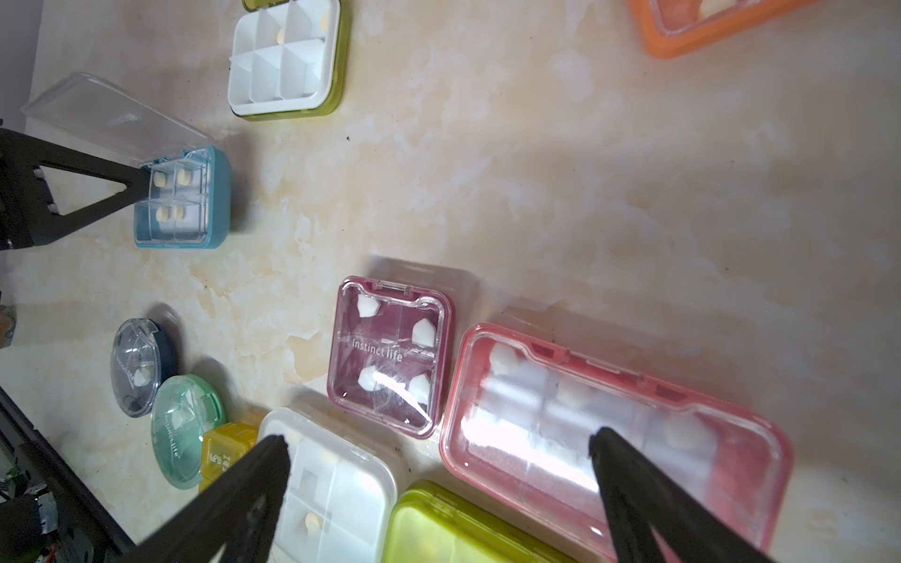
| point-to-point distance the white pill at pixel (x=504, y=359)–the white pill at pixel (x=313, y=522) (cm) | 14 |
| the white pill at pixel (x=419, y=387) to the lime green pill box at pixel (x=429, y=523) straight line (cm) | 6 |
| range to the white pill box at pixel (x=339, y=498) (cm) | 17 |
